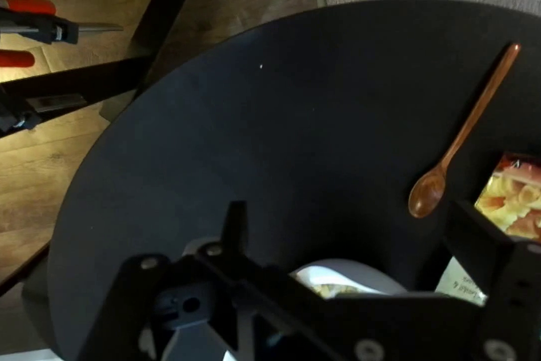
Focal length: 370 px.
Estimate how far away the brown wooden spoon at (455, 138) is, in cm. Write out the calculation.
Physical size ≈ 22.5 cm
Edge pixels: (413, 216), (506, 47)
Apparent size = √((506 - 413)² + (216 - 47)²) = 193 px
Distance from the camera = focal length · physical size / apparent size = 370 · 22.5 / 193 = 43.1 cm
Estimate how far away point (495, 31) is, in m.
0.414
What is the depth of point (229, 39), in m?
0.436
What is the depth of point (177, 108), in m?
0.469
